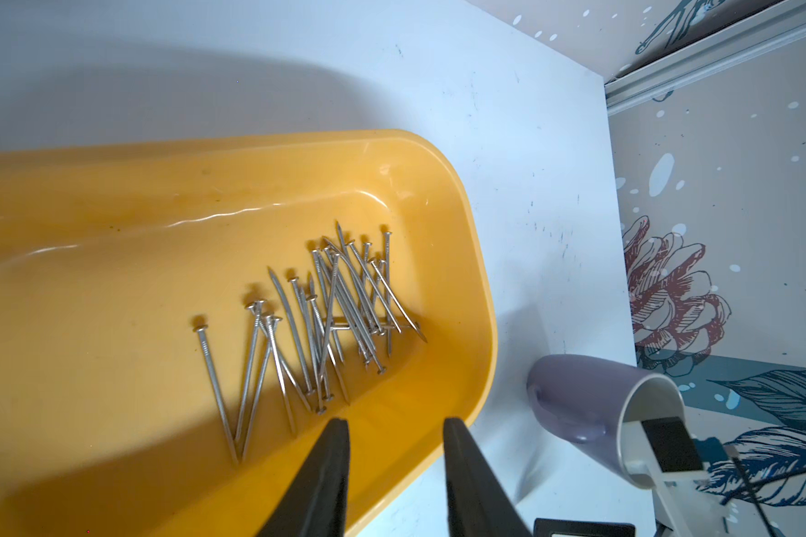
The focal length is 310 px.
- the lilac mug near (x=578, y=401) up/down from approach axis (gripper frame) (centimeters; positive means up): -13.4
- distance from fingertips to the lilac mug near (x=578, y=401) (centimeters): 23.6
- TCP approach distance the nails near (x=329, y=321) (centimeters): 9.6
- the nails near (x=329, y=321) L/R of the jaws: left
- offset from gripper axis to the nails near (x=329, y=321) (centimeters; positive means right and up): -4.6, -3.4
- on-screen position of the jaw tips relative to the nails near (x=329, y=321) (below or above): below
